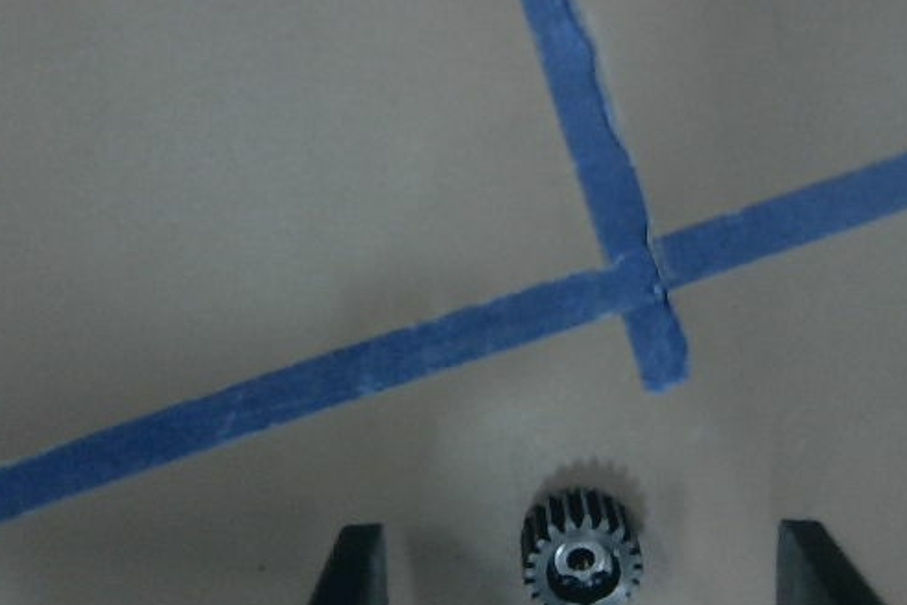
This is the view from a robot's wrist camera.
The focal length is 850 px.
The left/right gap between the gripper fingers and the gear @ (583, 554) measures 0.1 centimetres right.
The gripper's vertical error to the gear @ (583, 554), expressed in its own frame, is 0.1 centimetres up.
